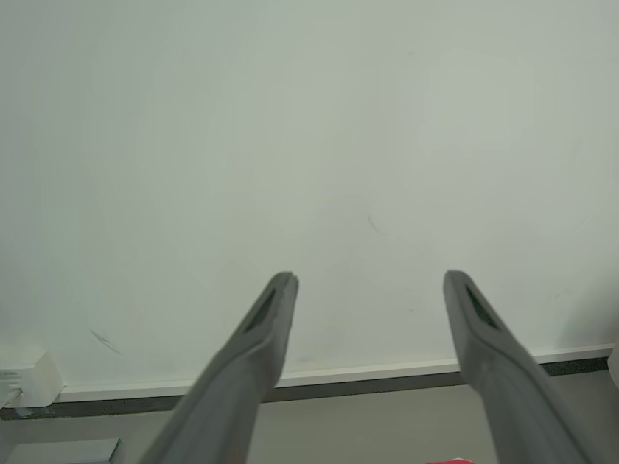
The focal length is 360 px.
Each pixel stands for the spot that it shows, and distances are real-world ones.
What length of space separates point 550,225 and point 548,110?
19.3cm

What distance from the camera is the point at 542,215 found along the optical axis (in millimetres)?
556

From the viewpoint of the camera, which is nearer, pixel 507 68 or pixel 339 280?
pixel 507 68

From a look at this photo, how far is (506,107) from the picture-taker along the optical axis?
19.53 inches

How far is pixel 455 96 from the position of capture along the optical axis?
1.622 feet

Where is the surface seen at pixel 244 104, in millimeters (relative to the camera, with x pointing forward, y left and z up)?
(509, 86, 171)

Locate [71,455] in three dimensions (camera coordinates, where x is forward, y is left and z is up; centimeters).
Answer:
(56.3, 36.4, -34.2)

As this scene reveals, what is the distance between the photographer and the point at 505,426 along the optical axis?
5.9 cm

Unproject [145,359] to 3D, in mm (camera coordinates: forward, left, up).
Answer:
(677, 295, -231)

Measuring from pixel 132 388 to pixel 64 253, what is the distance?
27.8 cm

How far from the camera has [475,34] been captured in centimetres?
46.4

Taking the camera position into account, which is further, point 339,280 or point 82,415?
point 82,415

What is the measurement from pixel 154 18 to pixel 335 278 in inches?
17.05

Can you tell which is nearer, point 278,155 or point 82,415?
point 278,155

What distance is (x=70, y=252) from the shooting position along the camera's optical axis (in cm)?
59.8

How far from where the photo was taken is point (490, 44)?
1.533 ft

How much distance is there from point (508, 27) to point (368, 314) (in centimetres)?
48.9

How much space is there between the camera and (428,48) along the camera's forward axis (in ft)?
1.55

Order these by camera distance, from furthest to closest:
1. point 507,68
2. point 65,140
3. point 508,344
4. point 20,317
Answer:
point 20,317, point 65,140, point 507,68, point 508,344

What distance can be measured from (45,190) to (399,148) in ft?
1.69

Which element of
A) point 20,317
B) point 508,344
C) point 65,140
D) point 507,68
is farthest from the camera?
point 20,317

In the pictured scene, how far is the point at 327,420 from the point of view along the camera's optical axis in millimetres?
658

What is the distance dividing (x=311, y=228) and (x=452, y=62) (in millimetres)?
312
